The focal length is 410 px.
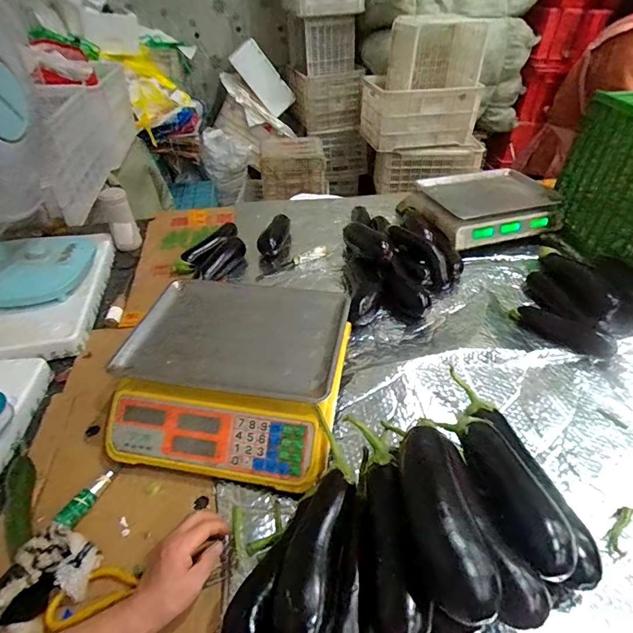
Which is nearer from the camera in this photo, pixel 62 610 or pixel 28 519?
pixel 62 610

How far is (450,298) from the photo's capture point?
2.998 feet

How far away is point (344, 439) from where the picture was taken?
0.646 meters

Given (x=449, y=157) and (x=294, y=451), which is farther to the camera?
(x=449, y=157)

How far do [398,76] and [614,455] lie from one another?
2570mm

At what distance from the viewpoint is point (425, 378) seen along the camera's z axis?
2.307 feet

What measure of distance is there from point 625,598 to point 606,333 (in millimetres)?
486

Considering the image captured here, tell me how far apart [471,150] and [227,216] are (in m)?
1.841

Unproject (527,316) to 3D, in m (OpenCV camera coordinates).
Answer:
(0.441, 0.001, 0.852)

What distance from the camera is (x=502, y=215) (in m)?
1.052

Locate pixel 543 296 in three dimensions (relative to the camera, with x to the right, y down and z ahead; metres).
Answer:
(0.494, -0.042, 0.886)

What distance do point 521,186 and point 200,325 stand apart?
1.041m

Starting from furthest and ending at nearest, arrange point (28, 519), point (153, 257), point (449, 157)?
point (449, 157) → point (153, 257) → point (28, 519)

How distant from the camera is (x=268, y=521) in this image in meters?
0.545

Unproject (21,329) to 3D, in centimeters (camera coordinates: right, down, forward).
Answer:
(-60.5, 2.6, 83.5)

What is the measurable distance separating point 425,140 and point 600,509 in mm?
2418

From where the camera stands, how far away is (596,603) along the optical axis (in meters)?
0.463

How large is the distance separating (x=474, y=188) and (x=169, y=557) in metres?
1.167

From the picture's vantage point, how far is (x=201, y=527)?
482 mm

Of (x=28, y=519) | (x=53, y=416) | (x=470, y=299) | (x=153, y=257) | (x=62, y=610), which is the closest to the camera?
(x=62, y=610)

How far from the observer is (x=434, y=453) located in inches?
17.46

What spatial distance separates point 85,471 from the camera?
2.032ft

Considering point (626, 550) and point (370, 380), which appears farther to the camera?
point (370, 380)
